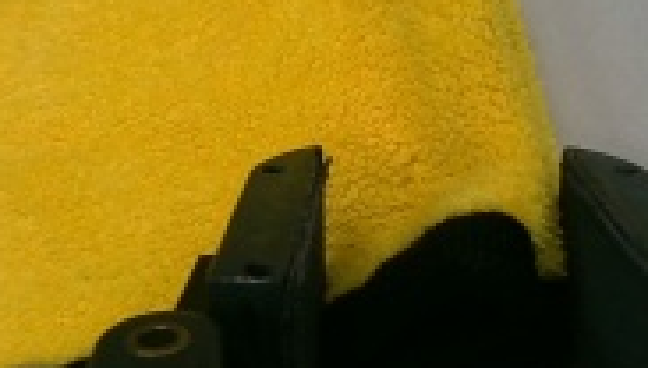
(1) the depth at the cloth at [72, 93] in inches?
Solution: 5.2
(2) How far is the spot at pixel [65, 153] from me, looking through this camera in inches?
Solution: 4.9
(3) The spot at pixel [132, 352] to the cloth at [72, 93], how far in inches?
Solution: 3.0
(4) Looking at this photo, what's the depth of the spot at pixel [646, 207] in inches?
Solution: 3.0
